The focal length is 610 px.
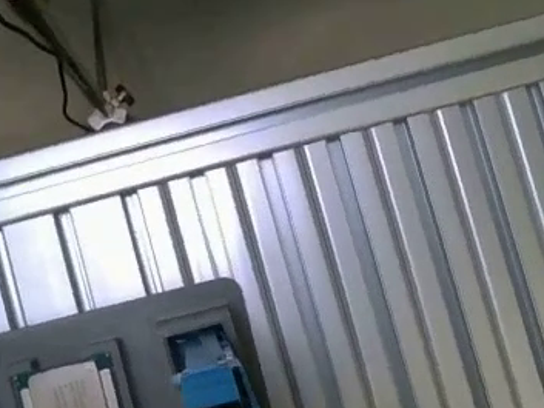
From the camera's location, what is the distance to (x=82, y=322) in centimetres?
31.9

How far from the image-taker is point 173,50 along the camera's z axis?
1.186 metres

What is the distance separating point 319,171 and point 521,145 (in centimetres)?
11.7

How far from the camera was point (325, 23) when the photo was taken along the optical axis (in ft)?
4.029

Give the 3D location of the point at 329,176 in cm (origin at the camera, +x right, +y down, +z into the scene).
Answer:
(3.1, -1.6, 35.1)

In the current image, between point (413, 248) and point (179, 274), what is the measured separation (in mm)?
132

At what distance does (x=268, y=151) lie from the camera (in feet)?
1.144

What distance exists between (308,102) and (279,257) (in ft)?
0.299

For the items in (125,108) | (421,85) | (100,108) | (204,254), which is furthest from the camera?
(125,108)

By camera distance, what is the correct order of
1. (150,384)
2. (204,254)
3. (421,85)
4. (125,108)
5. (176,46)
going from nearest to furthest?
(150,384), (204,254), (421,85), (125,108), (176,46)

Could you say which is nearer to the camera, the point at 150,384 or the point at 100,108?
the point at 150,384

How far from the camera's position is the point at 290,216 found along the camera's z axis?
1.135ft

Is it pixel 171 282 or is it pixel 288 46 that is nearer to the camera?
pixel 171 282

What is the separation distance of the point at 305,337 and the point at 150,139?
141 millimetres

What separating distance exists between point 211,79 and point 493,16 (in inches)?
22.75

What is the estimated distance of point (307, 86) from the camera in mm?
353

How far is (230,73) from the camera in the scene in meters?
1.192

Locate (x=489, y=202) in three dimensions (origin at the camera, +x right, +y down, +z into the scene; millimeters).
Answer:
(124, -1, 364)

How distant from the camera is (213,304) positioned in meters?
0.326

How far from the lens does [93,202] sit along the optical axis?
1.100 feet

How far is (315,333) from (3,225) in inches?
7.30

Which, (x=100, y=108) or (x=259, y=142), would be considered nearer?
(x=259, y=142)

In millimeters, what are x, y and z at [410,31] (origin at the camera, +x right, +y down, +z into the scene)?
(270, -341, 1247)
